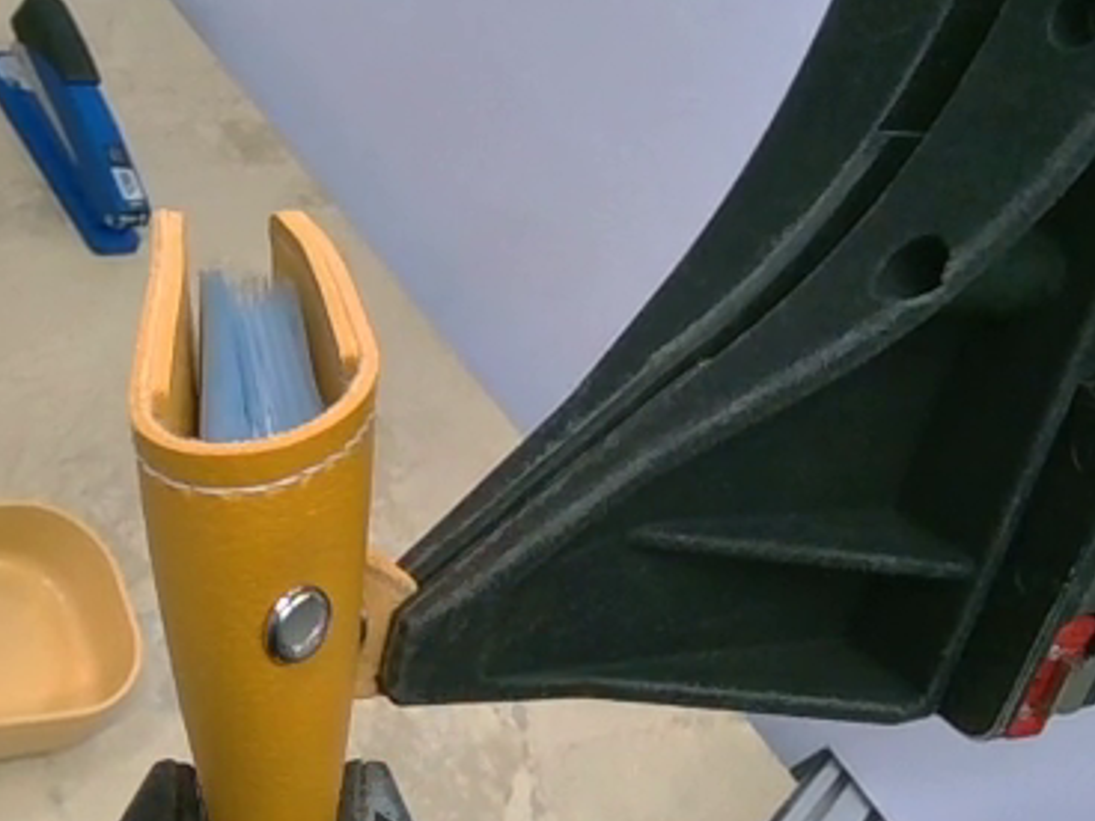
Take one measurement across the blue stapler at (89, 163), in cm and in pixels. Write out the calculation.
Actual size ≈ 14.8 cm
Edges: (12, 19), (134, 247)
Size in pixels = √((134 − 12)² + (247 − 19)²) = 259 px
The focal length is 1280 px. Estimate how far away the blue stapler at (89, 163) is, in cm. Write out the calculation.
Distance = focal length × actual size ÷ size in pixels = 1280 × 14.8 ÷ 259 = 73.1 cm
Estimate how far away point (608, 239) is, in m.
0.789
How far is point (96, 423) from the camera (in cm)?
65.0
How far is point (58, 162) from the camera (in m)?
0.723
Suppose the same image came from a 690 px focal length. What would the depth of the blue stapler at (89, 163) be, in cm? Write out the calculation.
Distance = focal length × actual size ÷ size in pixels = 690 × 14.8 ÷ 259 = 39.4 cm
